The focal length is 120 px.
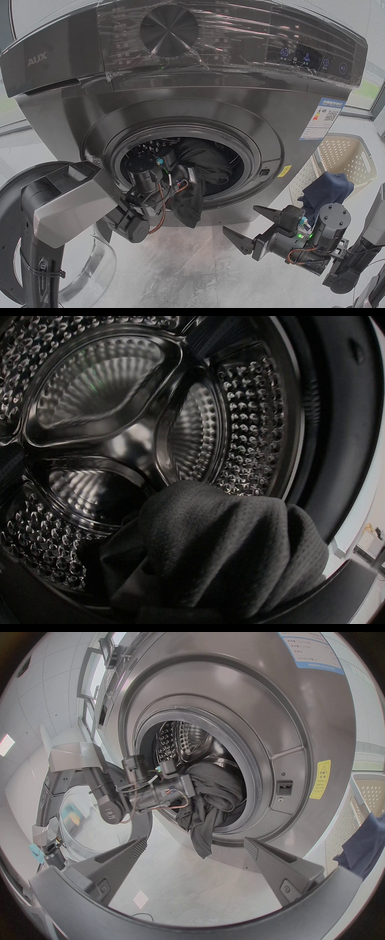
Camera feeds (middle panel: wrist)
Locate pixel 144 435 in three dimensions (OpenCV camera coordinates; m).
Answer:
(-0.089, -0.066, 0.211)

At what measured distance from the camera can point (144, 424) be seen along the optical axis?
0.203m

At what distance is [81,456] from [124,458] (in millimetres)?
87

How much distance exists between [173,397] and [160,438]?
8.9cm

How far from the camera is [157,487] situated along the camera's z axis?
0.265m

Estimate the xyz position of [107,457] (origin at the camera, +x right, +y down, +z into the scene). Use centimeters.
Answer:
(-16.1, -2.3, 19.7)

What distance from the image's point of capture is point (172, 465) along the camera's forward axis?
0.895ft

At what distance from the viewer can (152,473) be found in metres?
0.249

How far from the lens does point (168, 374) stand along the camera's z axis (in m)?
0.201

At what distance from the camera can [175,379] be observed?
0.210m

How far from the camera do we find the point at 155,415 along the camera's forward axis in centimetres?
20.8

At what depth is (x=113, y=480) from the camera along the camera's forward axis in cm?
21.5

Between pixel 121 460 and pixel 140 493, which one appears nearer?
pixel 121 460

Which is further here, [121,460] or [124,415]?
[121,460]

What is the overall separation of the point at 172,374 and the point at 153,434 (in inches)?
5.32

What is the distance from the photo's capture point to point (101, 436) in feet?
0.578

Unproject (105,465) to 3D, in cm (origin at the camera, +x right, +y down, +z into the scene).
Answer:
(-16.8, -0.9, 20.0)

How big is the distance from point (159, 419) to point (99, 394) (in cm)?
12.5

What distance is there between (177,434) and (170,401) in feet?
0.236

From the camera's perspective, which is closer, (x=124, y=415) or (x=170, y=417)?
(x=124, y=415)

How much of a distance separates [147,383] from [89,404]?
0.377 feet
